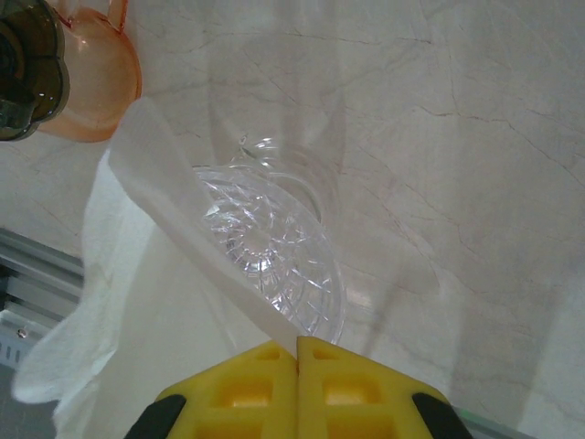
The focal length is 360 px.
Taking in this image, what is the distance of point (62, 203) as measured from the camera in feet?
1.105

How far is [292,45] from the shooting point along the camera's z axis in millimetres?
276

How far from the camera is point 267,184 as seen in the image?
0.309m

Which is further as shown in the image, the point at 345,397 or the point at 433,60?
the point at 433,60

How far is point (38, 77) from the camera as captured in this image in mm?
213

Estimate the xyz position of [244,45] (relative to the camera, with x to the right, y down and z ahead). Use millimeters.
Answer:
(-34, -138, 281)

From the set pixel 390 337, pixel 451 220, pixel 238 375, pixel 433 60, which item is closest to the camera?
pixel 238 375

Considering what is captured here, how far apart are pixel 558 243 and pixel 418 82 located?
0.173 meters

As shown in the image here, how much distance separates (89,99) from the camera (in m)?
0.305

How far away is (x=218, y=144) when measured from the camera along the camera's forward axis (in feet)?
0.995

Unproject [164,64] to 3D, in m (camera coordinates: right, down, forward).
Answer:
(-0.101, -0.128, 0.293)

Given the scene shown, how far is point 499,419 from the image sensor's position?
0.334 m

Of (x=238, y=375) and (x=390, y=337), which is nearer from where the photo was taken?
(x=238, y=375)

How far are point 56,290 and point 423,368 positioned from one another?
14.53 inches

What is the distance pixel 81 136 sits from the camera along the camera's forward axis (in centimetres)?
31.4

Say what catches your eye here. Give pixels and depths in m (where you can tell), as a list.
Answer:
- dripper (275, 248): 0.343 m
- filter (147, 265)

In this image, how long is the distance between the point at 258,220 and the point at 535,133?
0.772ft

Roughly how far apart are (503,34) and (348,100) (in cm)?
11.7
